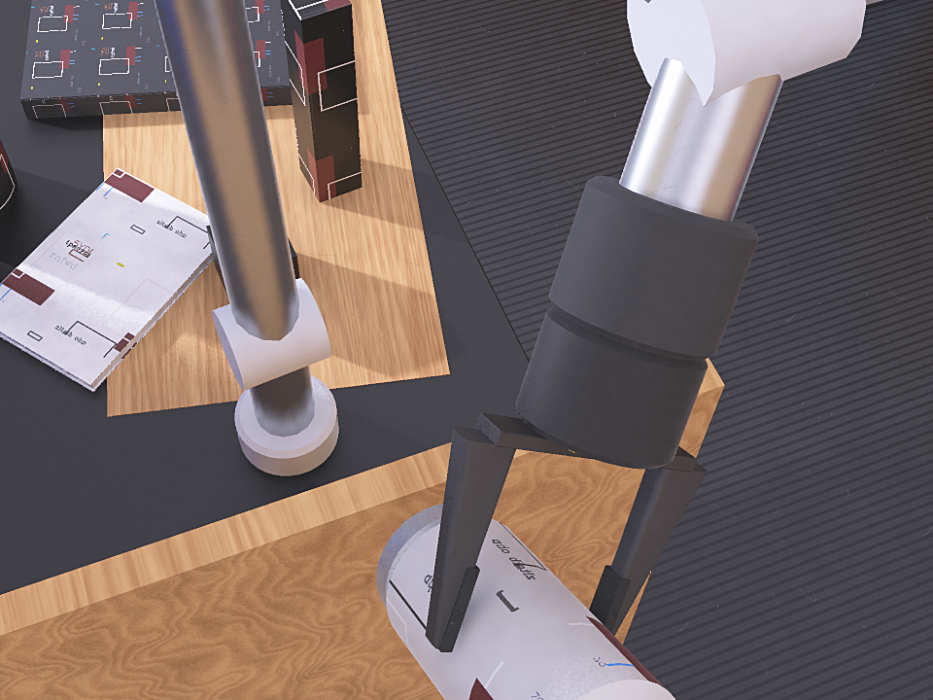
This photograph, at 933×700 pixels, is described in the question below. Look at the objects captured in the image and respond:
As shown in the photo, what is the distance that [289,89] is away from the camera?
1.104 metres

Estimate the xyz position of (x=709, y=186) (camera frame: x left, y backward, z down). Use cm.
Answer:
(-8.4, -43.8, -5.7)

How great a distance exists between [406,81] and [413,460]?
147.8cm

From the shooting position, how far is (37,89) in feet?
3.570

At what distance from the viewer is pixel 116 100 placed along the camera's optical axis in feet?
3.587

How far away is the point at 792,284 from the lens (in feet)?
6.059

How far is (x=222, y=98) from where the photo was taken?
646 mm

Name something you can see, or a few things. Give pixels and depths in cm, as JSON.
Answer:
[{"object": "jar", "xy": [506, 625], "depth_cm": 47.0}, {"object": "box", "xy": [324, 93], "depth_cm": 96.0}]

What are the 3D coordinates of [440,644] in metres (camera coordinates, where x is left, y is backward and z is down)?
(0.010, -0.479, 0.111)

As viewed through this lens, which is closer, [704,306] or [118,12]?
[704,306]

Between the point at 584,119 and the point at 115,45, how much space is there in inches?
40.30

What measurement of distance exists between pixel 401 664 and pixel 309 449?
163 mm

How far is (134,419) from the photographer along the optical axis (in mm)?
945

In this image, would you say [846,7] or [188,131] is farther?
[188,131]

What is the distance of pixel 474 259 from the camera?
1.035 meters

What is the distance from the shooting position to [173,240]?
102.1 centimetres

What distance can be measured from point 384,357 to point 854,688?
859mm

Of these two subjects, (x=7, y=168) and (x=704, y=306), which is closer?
(x=704, y=306)
